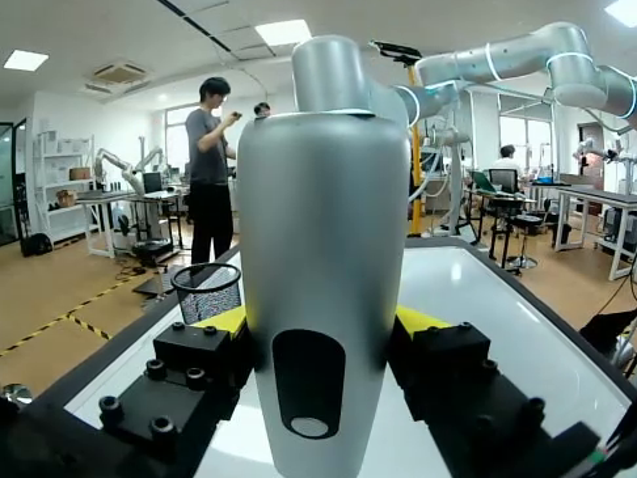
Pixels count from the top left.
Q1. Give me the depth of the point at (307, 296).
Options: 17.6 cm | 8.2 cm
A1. 8.2 cm

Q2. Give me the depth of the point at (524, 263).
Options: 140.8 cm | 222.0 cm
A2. 222.0 cm

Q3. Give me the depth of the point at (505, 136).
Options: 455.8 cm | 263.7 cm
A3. 455.8 cm

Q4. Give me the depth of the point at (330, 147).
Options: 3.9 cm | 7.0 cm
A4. 7.0 cm

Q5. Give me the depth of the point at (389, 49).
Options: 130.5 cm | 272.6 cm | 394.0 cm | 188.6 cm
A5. 130.5 cm

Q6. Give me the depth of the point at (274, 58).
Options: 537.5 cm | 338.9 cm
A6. 338.9 cm

